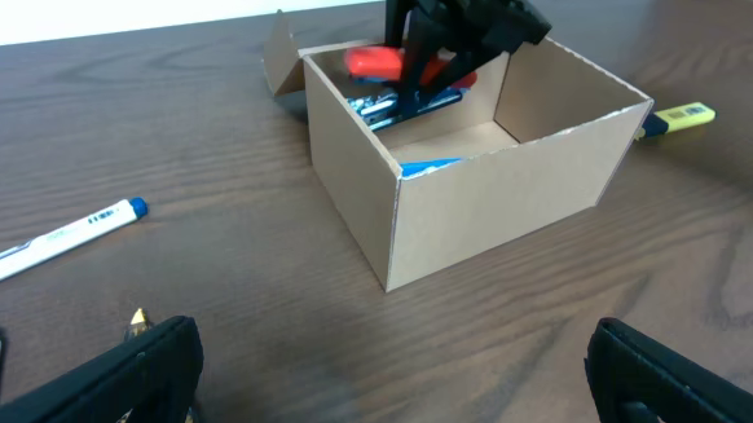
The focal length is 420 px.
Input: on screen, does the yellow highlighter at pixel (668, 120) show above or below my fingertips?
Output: The yellow highlighter at pixel (668, 120) appears above the fingertips in the picture.
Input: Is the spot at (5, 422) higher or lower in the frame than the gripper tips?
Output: The spot at (5, 422) is lower in the frame.
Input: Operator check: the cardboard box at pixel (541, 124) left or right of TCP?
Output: Easy: right.
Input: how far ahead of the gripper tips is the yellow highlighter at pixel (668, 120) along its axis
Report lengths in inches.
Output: Roughly 13.0 inches ahead of the tips.
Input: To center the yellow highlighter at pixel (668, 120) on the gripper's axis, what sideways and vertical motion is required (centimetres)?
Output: You'd move 27.4 centimetres right and 4.6 centimetres down.
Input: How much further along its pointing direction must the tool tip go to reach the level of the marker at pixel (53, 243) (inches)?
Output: 6.0 inches in the pointing direction.
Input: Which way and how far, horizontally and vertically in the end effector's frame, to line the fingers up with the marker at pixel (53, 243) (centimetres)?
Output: Move 21.5 centimetres left and 7.4 centimetres down.
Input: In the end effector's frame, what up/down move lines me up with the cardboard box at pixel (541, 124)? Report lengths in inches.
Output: You'd move 1.3 inches down.
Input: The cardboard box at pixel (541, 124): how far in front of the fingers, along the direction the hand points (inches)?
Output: 10.9 inches forward.
